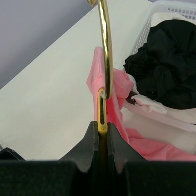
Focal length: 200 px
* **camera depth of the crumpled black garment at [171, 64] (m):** 0.38
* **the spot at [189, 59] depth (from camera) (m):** 0.38
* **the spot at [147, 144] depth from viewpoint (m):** 0.48
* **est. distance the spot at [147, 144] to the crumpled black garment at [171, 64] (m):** 0.21
